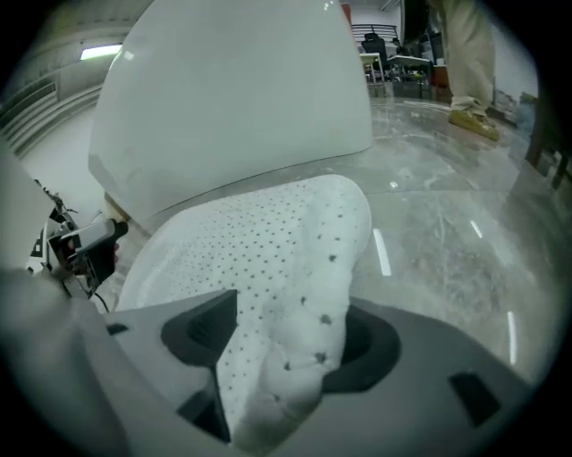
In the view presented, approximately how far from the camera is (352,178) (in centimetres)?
20.0

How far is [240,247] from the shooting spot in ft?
0.50

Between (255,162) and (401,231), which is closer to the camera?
(401,231)

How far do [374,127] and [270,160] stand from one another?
388mm

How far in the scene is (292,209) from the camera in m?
0.16

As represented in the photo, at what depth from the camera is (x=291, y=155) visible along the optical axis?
28.7 centimetres

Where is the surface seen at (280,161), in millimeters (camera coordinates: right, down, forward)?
(1, -163, 302)

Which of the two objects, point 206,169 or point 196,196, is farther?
point 196,196

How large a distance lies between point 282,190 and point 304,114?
0.582ft

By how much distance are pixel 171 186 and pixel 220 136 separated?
30.7cm

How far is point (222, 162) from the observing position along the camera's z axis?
32.5 cm

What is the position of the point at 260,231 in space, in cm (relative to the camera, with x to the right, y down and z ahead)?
(-2.2, 0.3, 15.4)

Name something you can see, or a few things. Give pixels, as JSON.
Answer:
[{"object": "mat", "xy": [286, 376]}]

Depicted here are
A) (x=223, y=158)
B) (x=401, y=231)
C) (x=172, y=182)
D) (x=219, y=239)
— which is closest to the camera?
(x=401, y=231)

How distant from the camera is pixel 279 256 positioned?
0.437 feet

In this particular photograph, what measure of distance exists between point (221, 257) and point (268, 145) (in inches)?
10.26

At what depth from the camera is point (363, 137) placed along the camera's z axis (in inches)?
9.19

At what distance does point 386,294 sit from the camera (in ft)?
0.29
